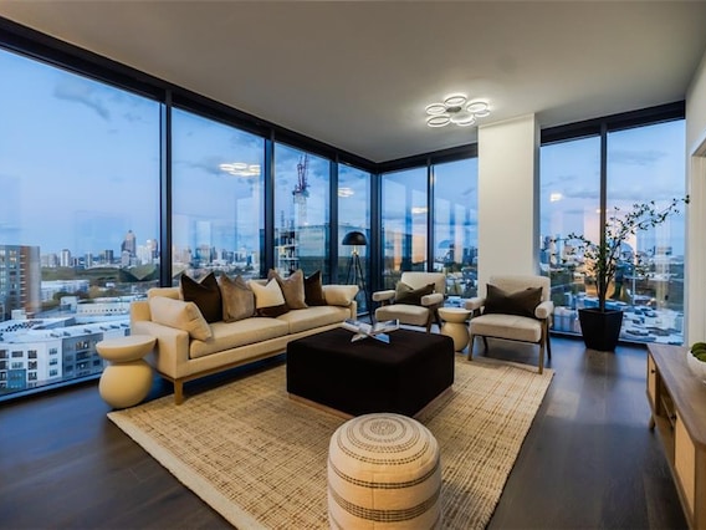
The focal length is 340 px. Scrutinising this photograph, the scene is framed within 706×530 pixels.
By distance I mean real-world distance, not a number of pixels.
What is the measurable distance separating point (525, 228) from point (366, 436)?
390 cm

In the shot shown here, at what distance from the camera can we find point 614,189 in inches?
173

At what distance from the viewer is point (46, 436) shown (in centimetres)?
212

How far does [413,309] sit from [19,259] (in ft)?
12.6

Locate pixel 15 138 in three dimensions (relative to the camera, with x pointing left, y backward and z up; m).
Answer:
(2.69, -2.67, 1.01)

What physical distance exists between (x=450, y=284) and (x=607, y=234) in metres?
2.19

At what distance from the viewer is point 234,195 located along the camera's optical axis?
4.28 meters

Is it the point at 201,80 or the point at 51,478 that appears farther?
the point at 201,80

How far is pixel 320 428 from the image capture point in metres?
2.25

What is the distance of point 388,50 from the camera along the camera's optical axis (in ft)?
9.51

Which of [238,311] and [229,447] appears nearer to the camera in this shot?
[229,447]

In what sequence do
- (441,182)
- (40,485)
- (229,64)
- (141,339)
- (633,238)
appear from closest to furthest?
(40,485) → (141,339) → (229,64) → (633,238) → (441,182)

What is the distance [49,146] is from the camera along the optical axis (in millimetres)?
2844

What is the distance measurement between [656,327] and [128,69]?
21.0 feet

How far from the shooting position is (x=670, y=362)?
198cm

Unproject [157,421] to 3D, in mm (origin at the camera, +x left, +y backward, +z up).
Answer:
(1341, -2310, -1066)

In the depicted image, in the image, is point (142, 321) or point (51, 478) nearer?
point (51, 478)

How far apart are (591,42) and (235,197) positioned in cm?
383

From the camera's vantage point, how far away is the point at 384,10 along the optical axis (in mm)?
2427

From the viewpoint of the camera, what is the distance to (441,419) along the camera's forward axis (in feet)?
7.83

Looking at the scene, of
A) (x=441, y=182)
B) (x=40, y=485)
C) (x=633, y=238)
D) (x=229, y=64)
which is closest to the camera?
(x=40, y=485)

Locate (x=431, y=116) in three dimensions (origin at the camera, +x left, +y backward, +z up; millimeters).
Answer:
(-969, -4246, 1833)

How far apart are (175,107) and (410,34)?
255 centimetres
